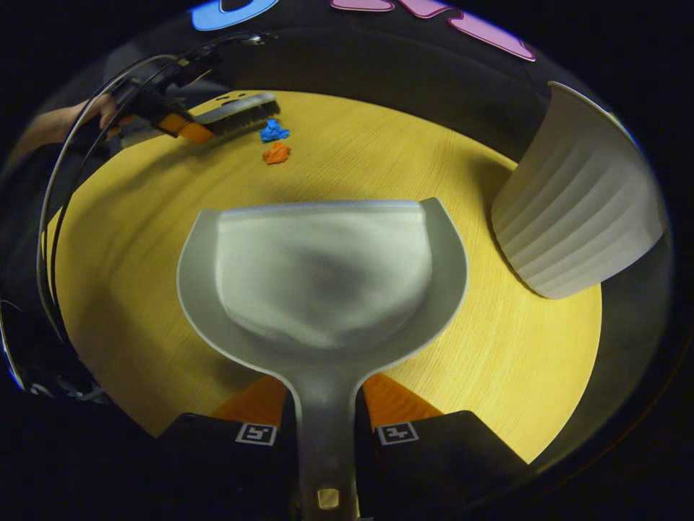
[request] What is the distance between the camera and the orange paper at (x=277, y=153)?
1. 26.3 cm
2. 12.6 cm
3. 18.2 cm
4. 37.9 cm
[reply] 1. 26.3 cm
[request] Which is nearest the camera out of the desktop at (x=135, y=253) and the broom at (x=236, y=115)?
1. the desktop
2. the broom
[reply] 1. the desktop
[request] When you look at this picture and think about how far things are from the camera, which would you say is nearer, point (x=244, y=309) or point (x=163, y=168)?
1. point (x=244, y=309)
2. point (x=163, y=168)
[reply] 1. point (x=244, y=309)
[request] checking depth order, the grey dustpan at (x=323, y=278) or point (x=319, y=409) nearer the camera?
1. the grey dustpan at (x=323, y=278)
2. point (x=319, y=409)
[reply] 2. point (x=319, y=409)
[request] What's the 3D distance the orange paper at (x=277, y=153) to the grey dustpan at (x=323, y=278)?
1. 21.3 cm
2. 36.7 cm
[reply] 1. 21.3 cm
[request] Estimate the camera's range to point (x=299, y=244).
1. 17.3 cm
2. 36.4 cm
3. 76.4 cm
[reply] 1. 17.3 cm
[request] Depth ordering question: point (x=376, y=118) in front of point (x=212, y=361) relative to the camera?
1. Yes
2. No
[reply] 2. No
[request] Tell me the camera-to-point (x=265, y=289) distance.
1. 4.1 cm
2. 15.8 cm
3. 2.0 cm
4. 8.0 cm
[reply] 2. 15.8 cm
